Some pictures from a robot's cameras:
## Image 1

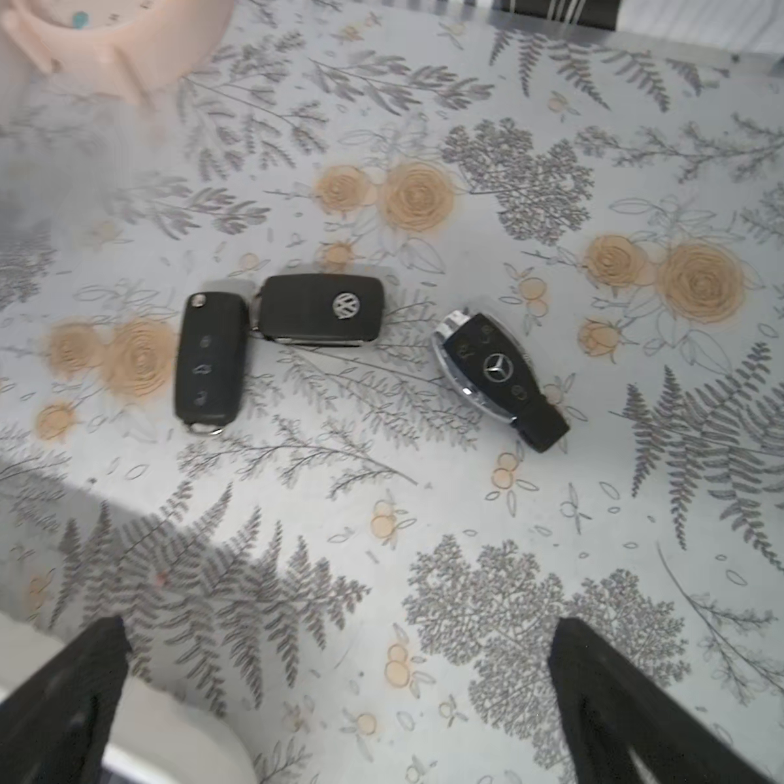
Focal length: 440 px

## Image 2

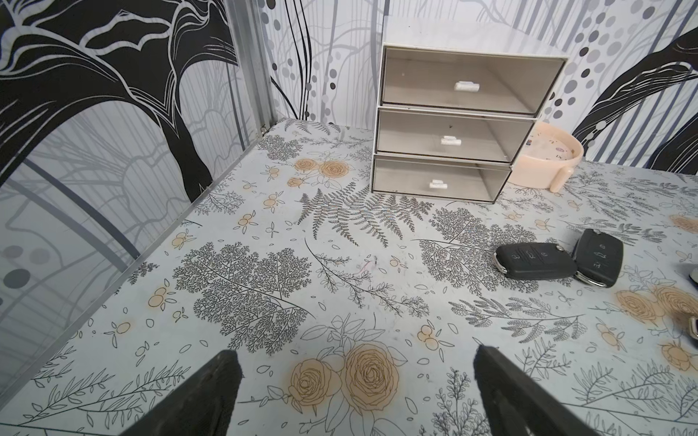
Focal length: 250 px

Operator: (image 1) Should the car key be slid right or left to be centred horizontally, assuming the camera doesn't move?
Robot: Right.
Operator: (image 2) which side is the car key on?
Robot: Right.
